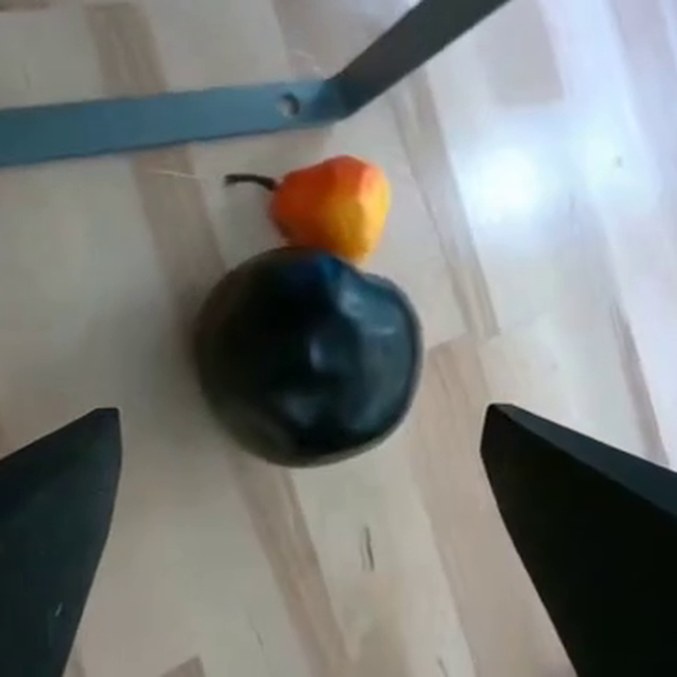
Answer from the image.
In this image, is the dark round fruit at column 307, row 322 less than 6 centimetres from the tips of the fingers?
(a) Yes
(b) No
(a)
